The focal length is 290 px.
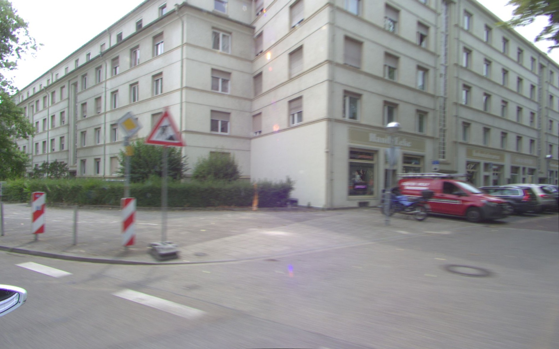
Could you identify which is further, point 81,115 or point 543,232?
point 81,115

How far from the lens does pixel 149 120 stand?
2329cm

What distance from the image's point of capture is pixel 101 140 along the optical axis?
1155 inches

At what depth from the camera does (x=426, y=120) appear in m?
21.1

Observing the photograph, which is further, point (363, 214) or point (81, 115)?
point (81, 115)

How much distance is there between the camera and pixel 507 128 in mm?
28265

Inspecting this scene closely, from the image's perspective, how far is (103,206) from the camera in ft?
48.1

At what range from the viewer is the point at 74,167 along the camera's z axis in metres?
33.7

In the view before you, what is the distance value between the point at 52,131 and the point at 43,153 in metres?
4.35

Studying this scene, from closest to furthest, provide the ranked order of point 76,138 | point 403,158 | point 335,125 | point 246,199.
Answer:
point 246,199 < point 335,125 < point 403,158 < point 76,138

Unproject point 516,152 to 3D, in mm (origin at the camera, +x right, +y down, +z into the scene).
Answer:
(24232, -2685, 29329)

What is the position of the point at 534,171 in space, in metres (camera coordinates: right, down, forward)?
(29.39, -0.89, 33.02)

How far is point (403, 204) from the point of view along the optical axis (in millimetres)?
12603

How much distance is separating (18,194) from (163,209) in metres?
13.1

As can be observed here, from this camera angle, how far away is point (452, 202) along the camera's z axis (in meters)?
13.2

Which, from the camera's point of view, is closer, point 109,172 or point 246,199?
point 246,199

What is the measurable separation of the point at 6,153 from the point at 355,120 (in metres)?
28.9

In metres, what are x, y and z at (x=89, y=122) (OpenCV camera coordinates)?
(-20.47, -5.97, 30.72)

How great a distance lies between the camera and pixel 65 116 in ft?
118

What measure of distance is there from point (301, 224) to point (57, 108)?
41.4m

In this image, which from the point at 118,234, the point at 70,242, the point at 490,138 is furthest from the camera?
the point at 490,138

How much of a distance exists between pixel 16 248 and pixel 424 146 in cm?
2186

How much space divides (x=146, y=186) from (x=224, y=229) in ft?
23.4
